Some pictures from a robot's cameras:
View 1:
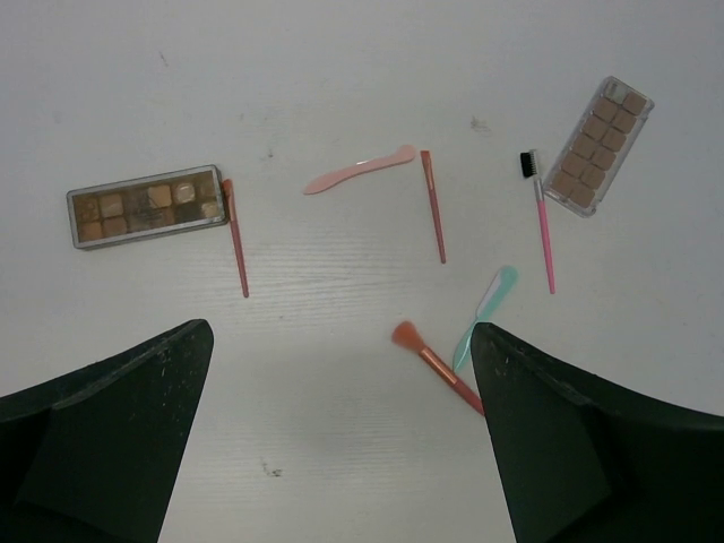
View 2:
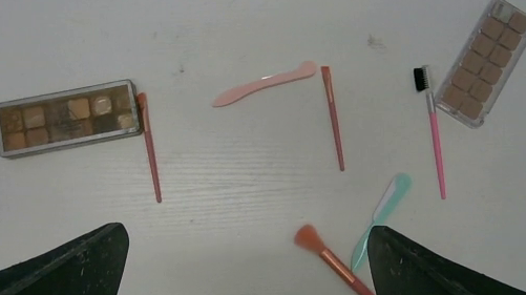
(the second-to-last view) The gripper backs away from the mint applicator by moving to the left.
